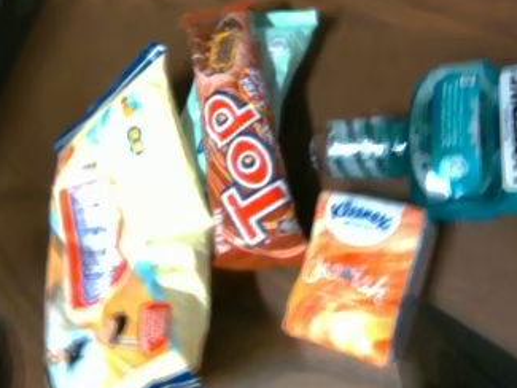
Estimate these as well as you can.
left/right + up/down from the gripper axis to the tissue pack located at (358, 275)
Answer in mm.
74 mm to the right, 73 mm down
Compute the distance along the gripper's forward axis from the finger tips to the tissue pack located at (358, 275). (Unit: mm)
120 mm
